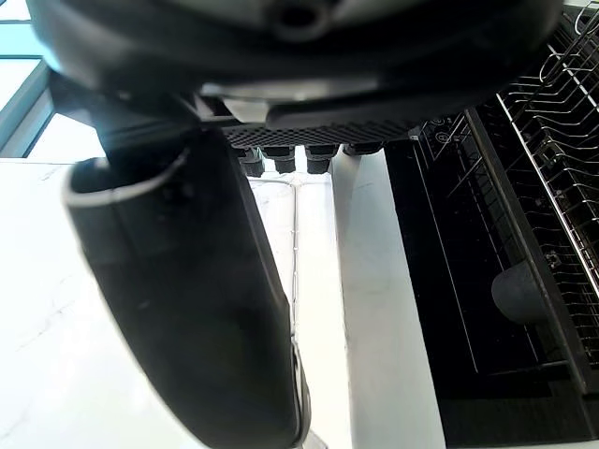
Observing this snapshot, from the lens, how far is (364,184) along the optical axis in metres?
0.158

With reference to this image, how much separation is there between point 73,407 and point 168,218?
15.5 cm

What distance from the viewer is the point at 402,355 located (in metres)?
0.123

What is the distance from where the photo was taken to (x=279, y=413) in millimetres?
70

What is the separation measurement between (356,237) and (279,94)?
3.94 inches

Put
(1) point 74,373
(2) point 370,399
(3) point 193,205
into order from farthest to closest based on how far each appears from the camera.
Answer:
(1) point 74,373 → (2) point 370,399 → (3) point 193,205

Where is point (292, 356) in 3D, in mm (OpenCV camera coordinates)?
(-3, 32, 71)

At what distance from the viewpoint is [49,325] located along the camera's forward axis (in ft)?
0.578

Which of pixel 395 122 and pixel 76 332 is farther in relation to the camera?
pixel 76 332

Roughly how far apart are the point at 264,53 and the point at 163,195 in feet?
0.097

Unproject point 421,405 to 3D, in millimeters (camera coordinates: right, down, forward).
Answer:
(47, 70, 113)

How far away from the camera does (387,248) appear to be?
0.146m

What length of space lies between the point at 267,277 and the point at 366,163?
0.123 metres

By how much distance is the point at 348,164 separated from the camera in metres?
0.162

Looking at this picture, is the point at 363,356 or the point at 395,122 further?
the point at 363,356

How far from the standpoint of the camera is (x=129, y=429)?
5.33 inches

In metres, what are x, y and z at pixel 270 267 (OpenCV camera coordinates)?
(-0.007, 0.008, 0.062)

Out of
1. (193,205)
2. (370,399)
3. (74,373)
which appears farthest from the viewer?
(74,373)

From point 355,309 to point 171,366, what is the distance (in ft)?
0.284

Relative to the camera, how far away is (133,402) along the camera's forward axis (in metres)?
0.130

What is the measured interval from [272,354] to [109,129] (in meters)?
0.056

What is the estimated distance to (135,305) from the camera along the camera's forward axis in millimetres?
54
